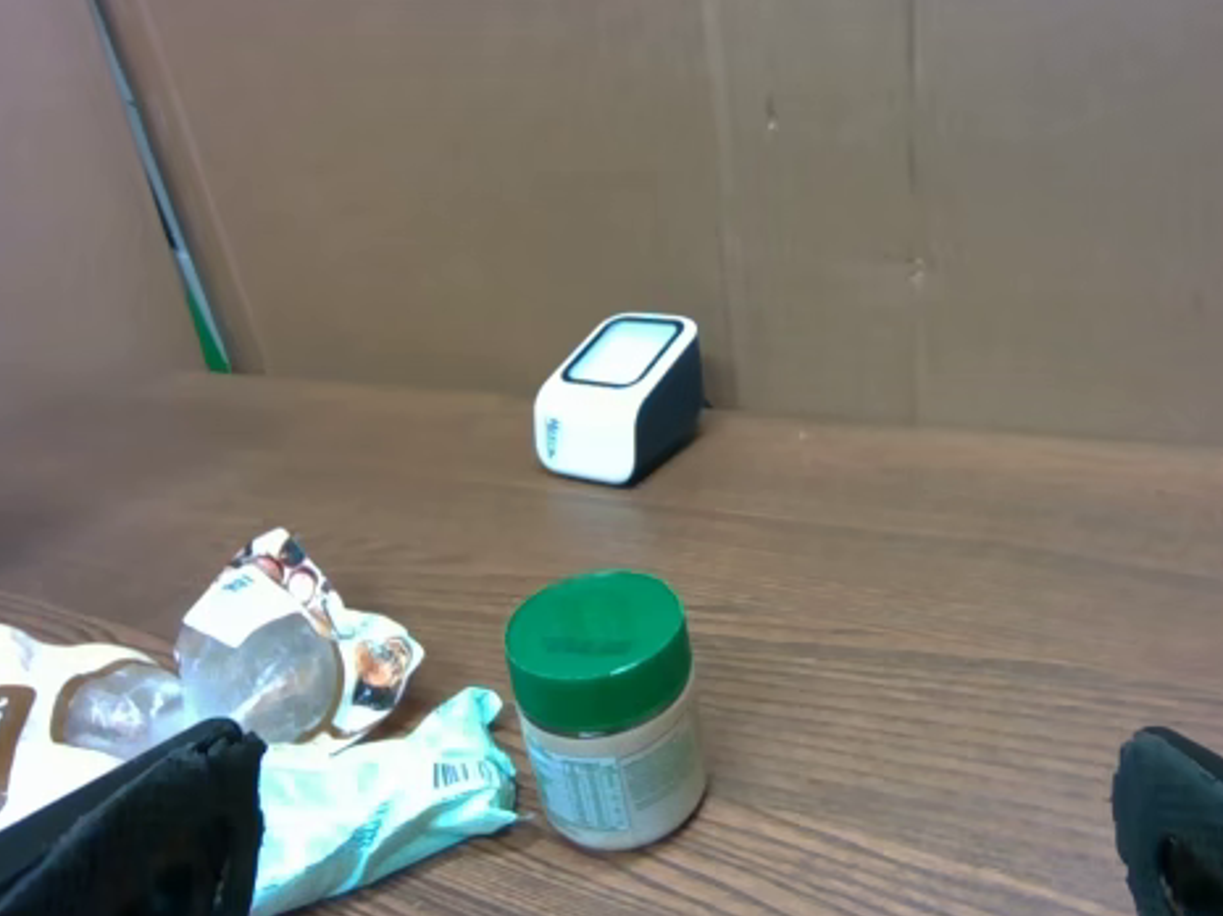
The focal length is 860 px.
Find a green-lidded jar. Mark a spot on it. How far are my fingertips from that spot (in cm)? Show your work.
Where the fingertips would meet: at (706, 768), depth ≈ 9.5 cm
Green-lidded jar: at (595, 633), depth ≈ 30.4 cm
Forward = object depth - fingertip depth = 30.4 - 9.5 = 20.9 cm
Right of the fingertips ≈ -4.0 cm
Down from the fingertips ≈ 2.9 cm
Straight-line distance = √(forward² + right² + down²) = √(20.9² + (-4.0)² + 2.9²) = 21.5 cm
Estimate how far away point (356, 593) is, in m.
0.507
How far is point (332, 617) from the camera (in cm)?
41.6
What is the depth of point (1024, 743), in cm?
34.4
